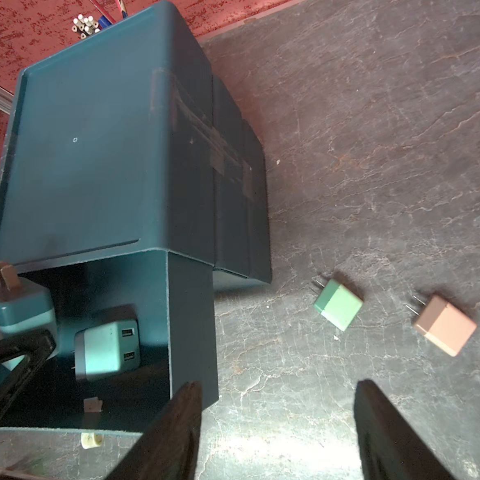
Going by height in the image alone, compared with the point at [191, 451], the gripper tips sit higher.
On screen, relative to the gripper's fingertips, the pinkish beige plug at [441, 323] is higher.
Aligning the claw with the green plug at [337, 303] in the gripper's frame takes 0.07 m right and 0.12 m down.
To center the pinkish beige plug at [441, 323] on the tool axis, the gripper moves 0.17 m right and 0.11 m down.
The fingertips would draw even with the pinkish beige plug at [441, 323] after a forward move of 0.16 m.
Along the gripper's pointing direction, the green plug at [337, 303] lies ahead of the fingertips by 0.20 m.
